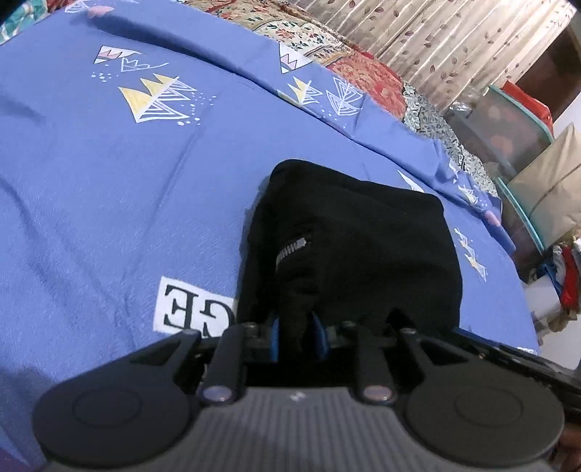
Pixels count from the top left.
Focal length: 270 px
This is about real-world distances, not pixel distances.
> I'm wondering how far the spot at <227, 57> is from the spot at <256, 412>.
53 centimetres.
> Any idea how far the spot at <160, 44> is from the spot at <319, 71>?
33 centimetres.
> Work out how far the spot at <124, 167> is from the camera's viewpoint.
17 centimetres.
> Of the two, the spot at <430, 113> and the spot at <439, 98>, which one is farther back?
The spot at <439, 98>.
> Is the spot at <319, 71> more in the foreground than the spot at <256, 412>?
No.
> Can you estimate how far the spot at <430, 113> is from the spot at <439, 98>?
66 centimetres.
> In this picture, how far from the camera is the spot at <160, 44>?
34 centimetres.
